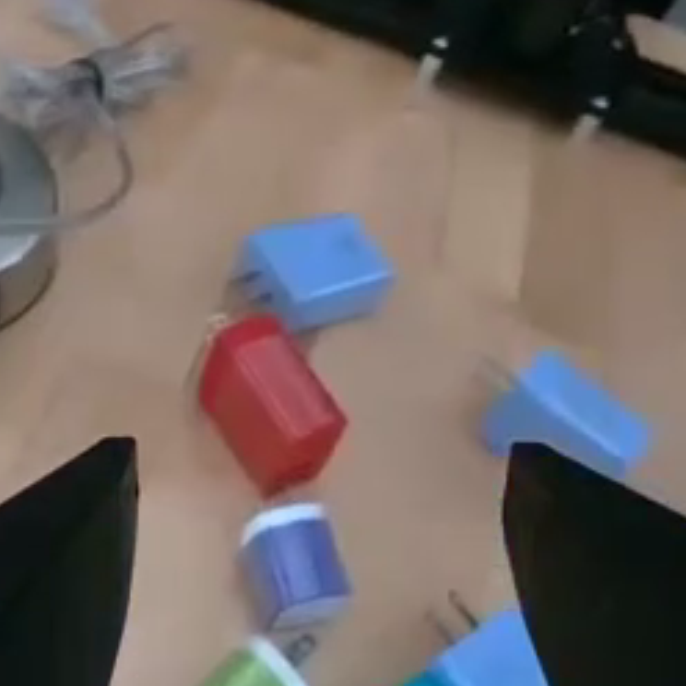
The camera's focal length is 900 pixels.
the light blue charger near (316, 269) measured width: 64 mm
